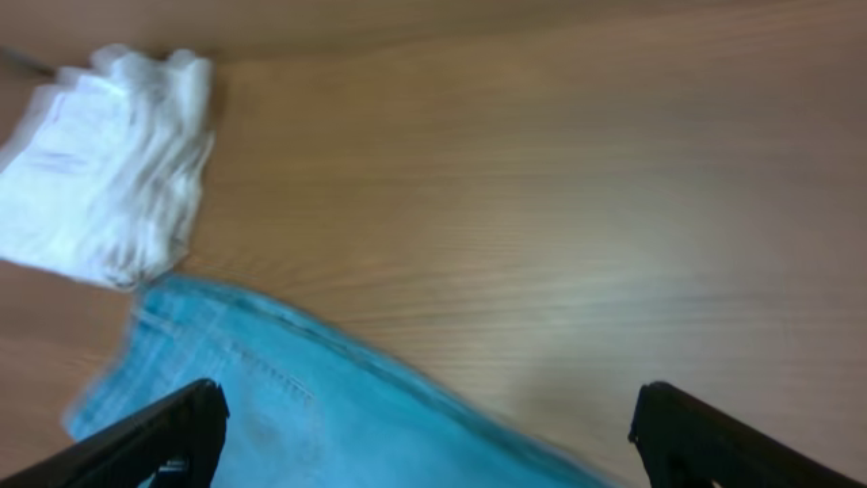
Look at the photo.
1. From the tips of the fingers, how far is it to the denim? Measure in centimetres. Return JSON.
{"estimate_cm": 31.7}
